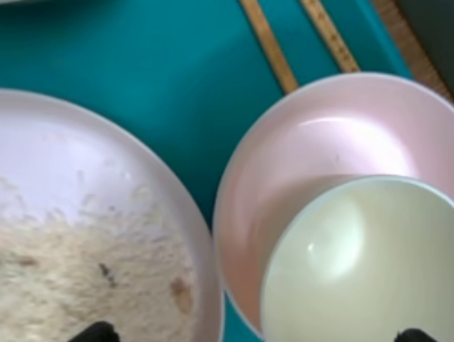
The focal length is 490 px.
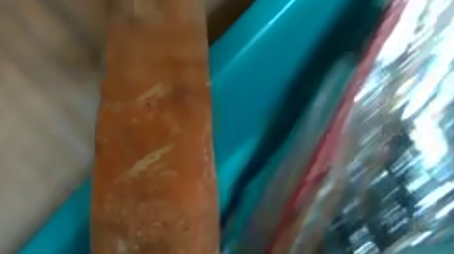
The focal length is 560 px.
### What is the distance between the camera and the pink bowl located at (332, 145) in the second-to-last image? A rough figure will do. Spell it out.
Twenty-two centimetres

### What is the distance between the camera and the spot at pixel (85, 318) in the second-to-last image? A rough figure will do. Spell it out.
Twenty-two centimetres

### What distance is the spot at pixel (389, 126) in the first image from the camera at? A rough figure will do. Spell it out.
Twenty-one centimetres

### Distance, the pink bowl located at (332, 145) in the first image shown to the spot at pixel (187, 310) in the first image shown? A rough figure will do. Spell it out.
Ten centimetres

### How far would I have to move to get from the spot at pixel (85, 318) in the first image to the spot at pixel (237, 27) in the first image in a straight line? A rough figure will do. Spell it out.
Fifteen centimetres

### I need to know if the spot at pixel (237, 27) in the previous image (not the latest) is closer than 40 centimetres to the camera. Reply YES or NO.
YES

